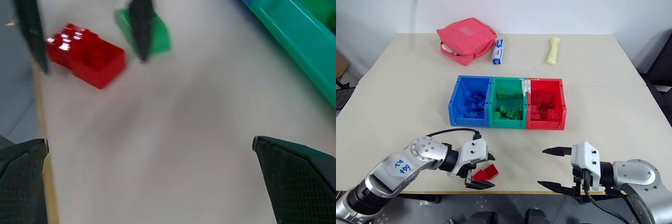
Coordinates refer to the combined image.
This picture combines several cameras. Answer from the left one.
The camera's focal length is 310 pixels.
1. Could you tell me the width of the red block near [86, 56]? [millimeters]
35
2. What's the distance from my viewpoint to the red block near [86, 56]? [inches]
9.1
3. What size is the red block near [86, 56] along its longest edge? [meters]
0.062
